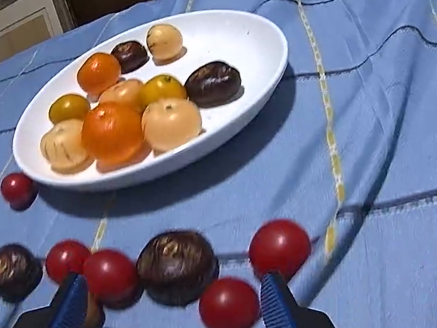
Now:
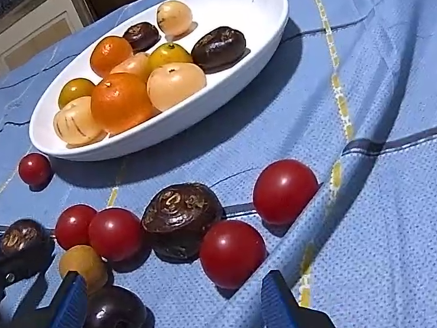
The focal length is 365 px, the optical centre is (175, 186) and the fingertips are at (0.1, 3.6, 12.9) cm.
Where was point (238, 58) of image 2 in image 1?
[232, 97]
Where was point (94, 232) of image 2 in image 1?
[88, 273]
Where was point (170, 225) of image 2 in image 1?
[167, 274]
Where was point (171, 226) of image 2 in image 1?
[168, 276]
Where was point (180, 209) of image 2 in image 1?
[177, 259]
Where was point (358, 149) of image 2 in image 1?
[351, 213]
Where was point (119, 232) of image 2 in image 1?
[114, 275]
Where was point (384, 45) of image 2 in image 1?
[380, 106]
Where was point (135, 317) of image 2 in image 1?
out of view
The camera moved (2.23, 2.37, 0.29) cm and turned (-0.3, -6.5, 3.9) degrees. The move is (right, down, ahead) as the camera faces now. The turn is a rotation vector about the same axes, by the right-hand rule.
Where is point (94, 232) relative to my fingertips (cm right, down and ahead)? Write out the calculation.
Same point in image 1: (88, 273)
Lens distortion: small
Without the rotation = (88, 273) rotated by (0.3, 6.5, -3.9) degrees = (137, 274)
Parallax in x = 137 - 94 = 43 px
Pixels from centre = 137 - 175 = -38 px
Depth = (focal length * move right - pixels from centre * move ahead) / parallax = (365 * 2.23 - (-38) * 0.29) / 43 = (813.95 - (-11.02)) / 43 = 824.97 / 43 = 19.2 cm
Right of the camera ~ -4.4 cm
Down from the camera ~ 2.5 cm
Offset = (right, down, depth) - fingertips = (-4.4, 2.5, 19.2) - (0.1, 3.6, 12.9) = (-4.5, -1.1, 6.3) cm
Between the fingers? no
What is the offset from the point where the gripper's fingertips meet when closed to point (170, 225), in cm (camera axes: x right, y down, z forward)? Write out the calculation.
Same point in image 1: (167, 274)
Lens distortion: small
Without the rotation = (167, 274) rotated by (0.3, 6.5, -3.9) degrees = (214, 271)
Parallax in y = 271 - 225 = 46 px
Pixels from centre = 271 - 186 = 85 px
Depth = (focal length * move down - pixels from centre * move ahead) / parallax = (365 * 2.37 - 85 * 0.29) / 46 = (865.05 - 24.65) / 46 = 840.4 / 46 = 18.3 cm
Right of the camera = (x - centre x) * depth / focal length = (170 - 175) * 18.3 / 365 = -0.3 cm
Down from the camera = (y - centre y) * depth / focal length = (225 - 186) * 18.3 / 365 = 2.0 cm
Offset = (right, down, depth) - fingertips = (-0.3, 2.0, 18.3) - (0.1, 3.6, 12.9) = (-0.4, -1.6, 5.4) cm
Between the fingers? no
